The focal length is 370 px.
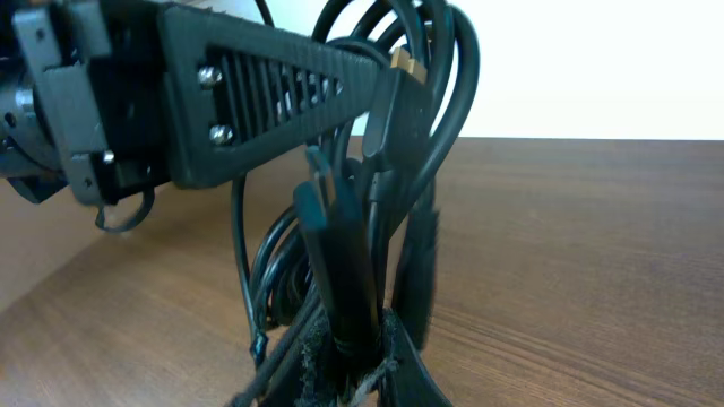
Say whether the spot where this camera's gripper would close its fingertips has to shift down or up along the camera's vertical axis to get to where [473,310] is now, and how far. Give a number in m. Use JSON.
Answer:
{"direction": "down", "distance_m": 0.093}

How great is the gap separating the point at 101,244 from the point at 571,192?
3.159 ft

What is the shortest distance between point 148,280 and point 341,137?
680mm

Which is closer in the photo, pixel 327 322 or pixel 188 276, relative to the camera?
pixel 327 322

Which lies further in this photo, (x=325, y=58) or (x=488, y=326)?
(x=488, y=326)

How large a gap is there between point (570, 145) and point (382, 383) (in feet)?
2.16

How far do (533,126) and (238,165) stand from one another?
0.63 meters

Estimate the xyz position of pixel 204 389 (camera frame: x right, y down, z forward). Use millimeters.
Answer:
(-195, 236, 458)

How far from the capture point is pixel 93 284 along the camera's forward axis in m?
0.72

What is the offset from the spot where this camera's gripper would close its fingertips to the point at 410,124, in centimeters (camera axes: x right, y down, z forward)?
(1.5, -5.8, 1.4)

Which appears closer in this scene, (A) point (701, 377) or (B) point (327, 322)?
(B) point (327, 322)

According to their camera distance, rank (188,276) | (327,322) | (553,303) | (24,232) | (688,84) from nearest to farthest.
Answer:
(327,322)
(553,303)
(688,84)
(188,276)
(24,232)

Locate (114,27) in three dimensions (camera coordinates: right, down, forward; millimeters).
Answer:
(-76, -54, 113)

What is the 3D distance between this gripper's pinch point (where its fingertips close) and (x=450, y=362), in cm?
34.1

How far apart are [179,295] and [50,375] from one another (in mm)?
213

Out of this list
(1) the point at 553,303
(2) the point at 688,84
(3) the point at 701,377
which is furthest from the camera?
(2) the point at 688,84

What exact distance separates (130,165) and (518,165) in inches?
23.32

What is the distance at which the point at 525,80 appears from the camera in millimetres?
600

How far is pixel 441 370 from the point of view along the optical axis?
1.271 feet

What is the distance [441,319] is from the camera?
0.43 metres

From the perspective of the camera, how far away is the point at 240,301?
56.2 centimetres

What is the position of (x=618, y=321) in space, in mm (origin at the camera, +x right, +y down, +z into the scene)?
(264, 122, 370)

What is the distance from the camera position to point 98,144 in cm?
11.5

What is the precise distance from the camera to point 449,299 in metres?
0.45

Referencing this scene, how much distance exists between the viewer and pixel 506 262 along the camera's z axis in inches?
18.41

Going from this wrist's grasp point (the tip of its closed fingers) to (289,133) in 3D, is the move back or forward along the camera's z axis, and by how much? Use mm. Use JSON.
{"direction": "forward", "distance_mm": 41}

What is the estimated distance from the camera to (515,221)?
517 millimetres
